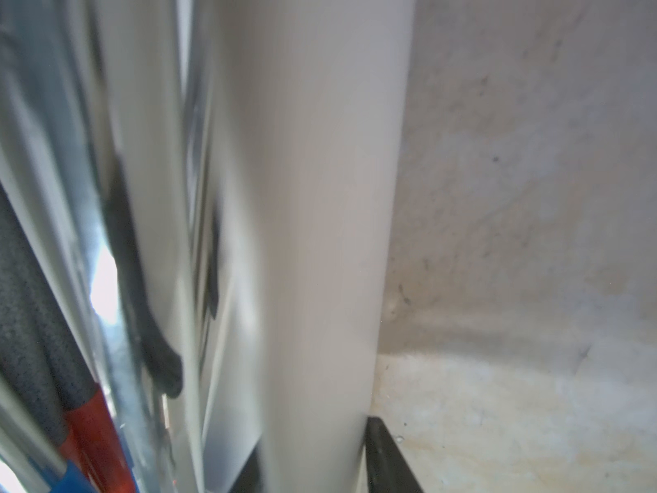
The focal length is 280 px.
Would you say the point at (16, 270) or the point at (535, 438) is farther from the camera? Answer: The point at (16, 270), I'd say.
Can you tell how far the point at (407, 286) is from the camera? Answer: The camera is 9.5cm from the point at (407, 286).
Which is nearest the camera out of the point at (432, 40) and the point at (1, 431)? Answer: It looks like the point at (432, 40) is nearer.
Which would the camera see as farther away: the point at (567, 429) or the point at (478, 139)? Answer: the point at (567, 429)
